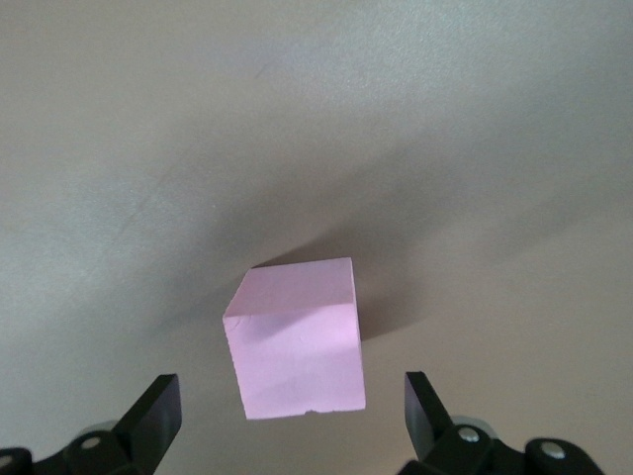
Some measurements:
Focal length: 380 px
Which way is the pink block from the fingertips, left or right, and how far? Answer in centimetres. Answer: Estimate: 0.2 centimeters left.
From the gripper's perspective, how far above or below its aim is the pink block? Answer in centimetres. Answer: Should be 2.1 centimeters up.
How much does the wrist need to advance for the fingertips to be even with the pink block? Answer in centimetres. Answer: Looks like 2.0 centimeters.
